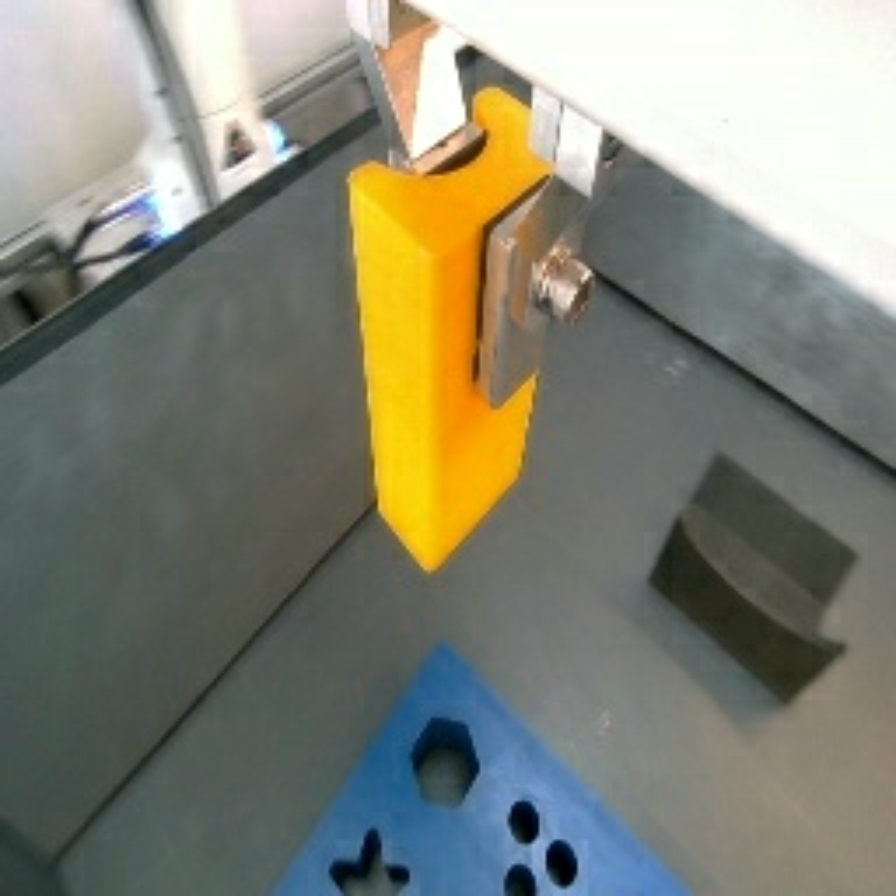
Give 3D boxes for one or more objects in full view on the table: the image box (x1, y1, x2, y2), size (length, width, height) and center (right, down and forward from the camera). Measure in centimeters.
1. dark gray curved block: [651, 455, 854, 700]; [11.7, 11.0, 6.4]; [24.3, 6.7, 43.4] cm

